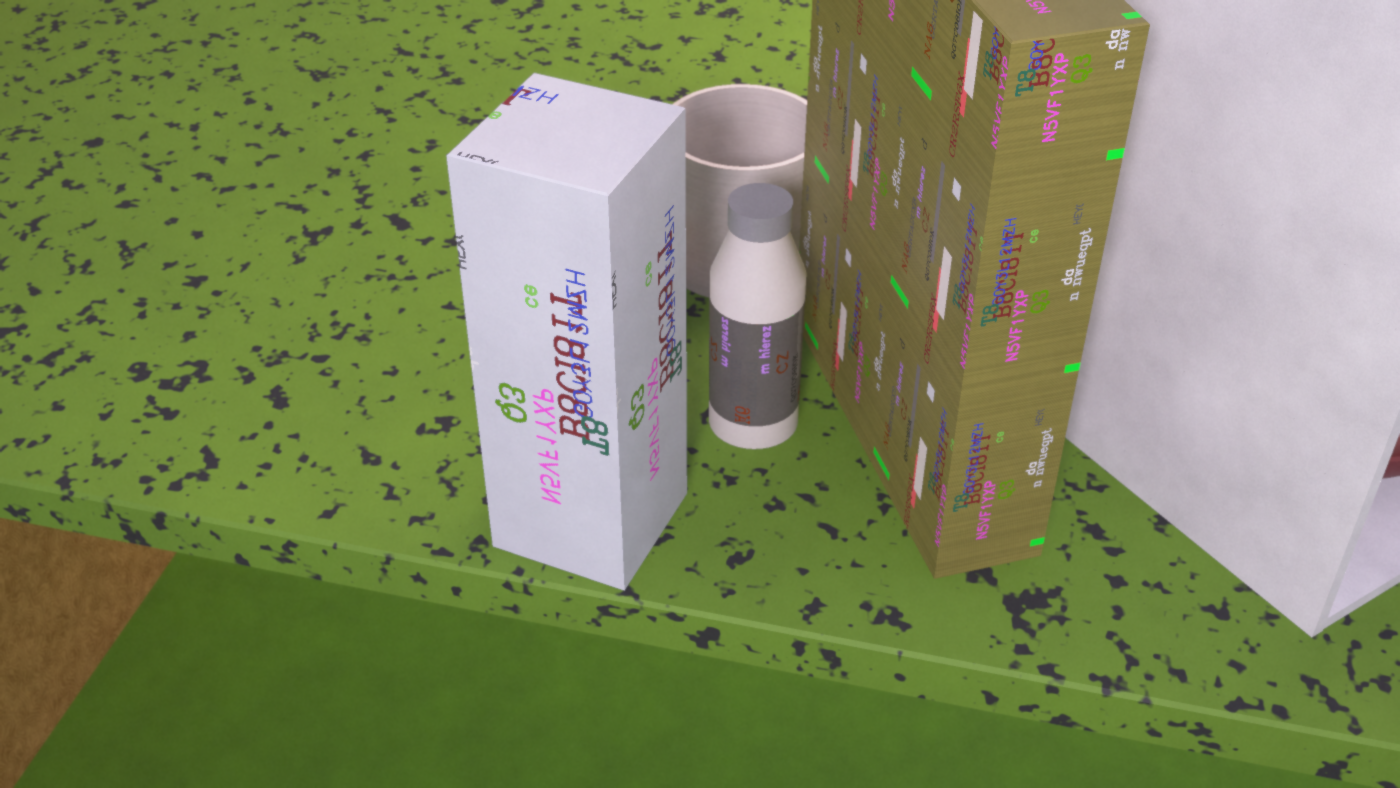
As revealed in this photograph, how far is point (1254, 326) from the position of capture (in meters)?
0.662

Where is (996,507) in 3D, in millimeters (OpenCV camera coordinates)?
(133, 51, 705)

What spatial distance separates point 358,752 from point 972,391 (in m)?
1.075

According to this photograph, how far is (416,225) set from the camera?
0.943 meters

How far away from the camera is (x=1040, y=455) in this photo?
2.268 feet

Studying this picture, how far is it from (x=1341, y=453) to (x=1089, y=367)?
0.144m

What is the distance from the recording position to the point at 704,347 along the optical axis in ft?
2.806

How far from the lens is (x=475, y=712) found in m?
1.600

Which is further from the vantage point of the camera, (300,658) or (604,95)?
(300,658)

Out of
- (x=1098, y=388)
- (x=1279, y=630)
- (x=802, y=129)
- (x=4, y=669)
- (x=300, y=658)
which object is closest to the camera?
(x=1279, y=630)

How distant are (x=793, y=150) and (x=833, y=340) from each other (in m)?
0.151

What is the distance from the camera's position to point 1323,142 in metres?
0.598

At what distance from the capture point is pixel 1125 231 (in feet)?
2.325

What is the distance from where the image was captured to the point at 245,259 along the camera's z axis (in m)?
0.916

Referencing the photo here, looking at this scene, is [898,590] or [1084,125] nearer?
[1084,125]

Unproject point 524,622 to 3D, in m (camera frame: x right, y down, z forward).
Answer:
(-0.188, 0.245, 1.691)

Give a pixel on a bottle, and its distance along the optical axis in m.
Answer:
(756, 321), 0.741 m

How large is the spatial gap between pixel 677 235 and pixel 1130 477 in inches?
10.50
